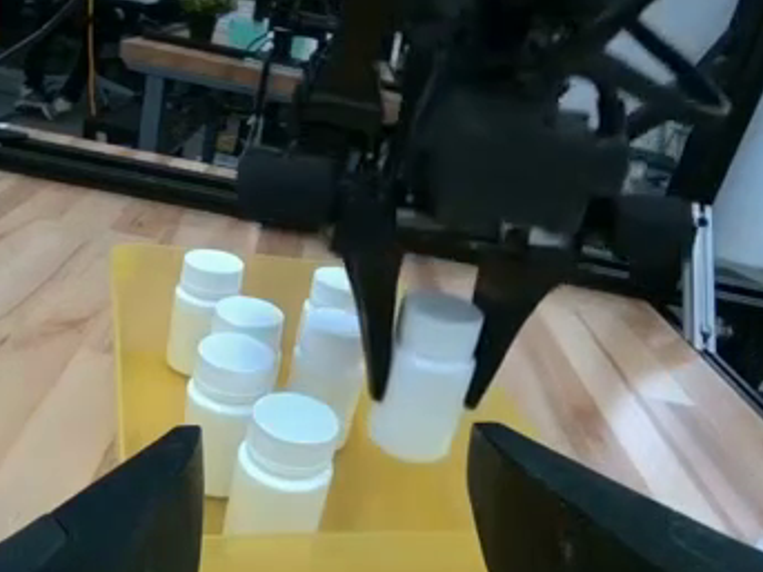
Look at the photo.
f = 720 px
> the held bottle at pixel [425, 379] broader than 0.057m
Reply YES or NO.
NO
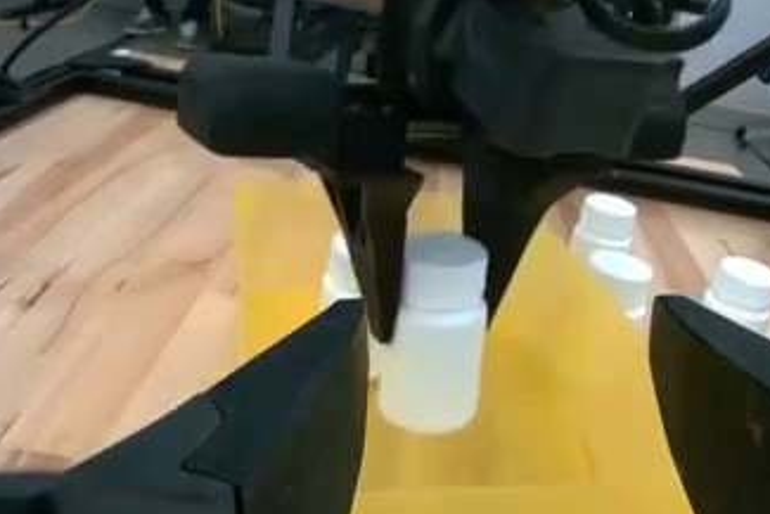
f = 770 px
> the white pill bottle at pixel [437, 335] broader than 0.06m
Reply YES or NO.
NO
